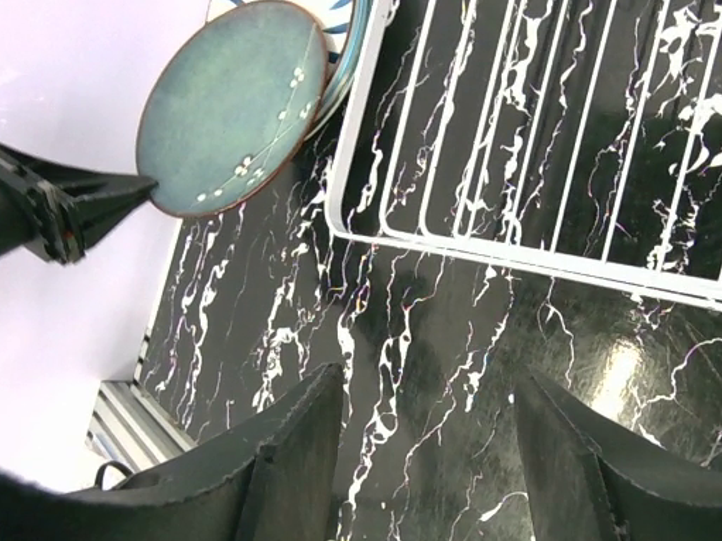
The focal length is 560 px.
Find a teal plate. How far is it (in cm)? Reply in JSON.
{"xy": [232, 108], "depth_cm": 50.0}
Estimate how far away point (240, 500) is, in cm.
7.2
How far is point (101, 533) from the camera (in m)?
0.045
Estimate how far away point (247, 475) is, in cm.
7.8
